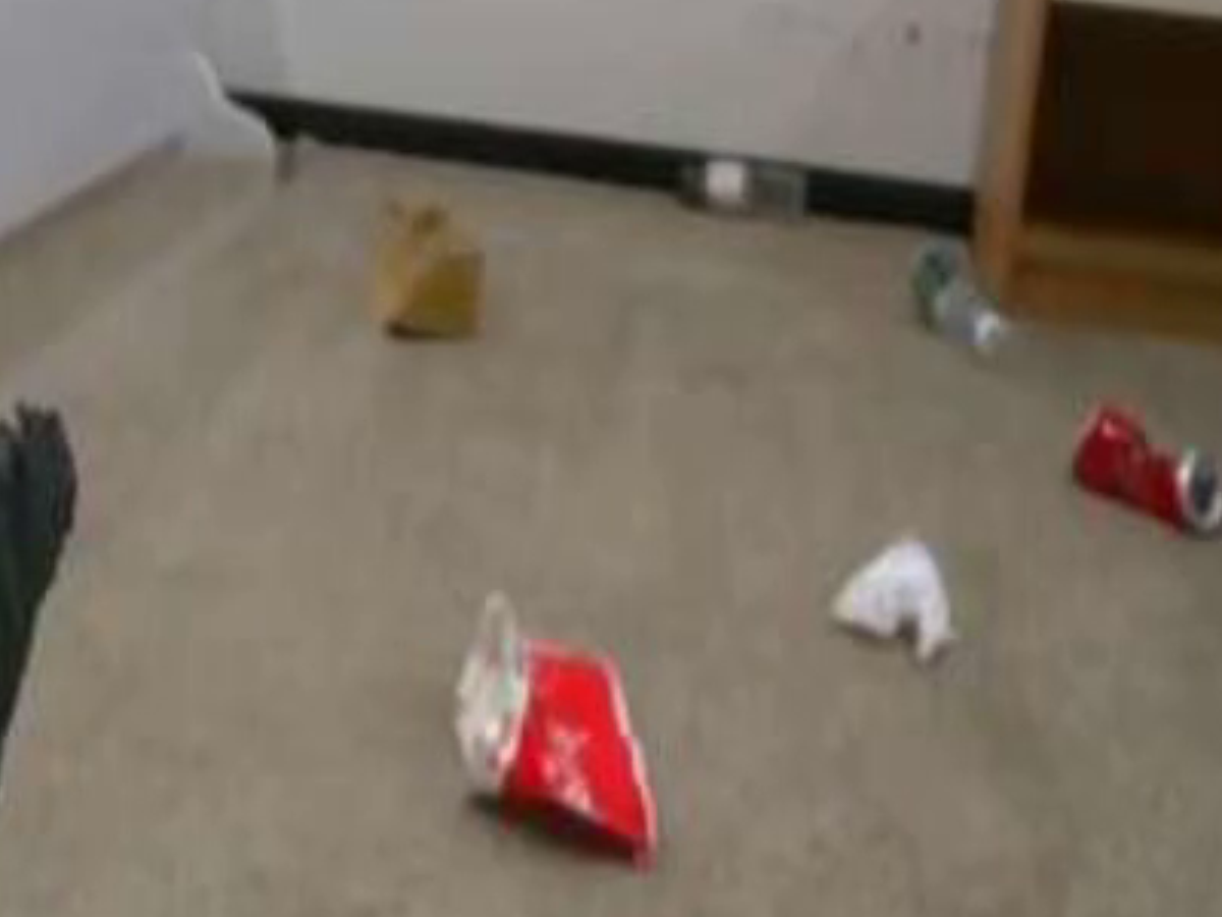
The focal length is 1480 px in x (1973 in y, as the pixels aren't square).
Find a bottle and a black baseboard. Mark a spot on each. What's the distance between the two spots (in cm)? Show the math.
Bottle: at (951, 304), depth ≈ 160.3 cm
Black baseboard: at (850, 197), depth ≈ 200.5 cm
Gap across the image ≈ 14.5 cm
Depth gap = 200.5 - 160.3 = 40.2 cm
Total distance = √(gap across the image² + depth gap²) = √(14.5² + 40.2²) = 42.7 cm
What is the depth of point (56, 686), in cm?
91.1
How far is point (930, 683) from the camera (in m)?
0.99
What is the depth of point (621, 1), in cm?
200.6
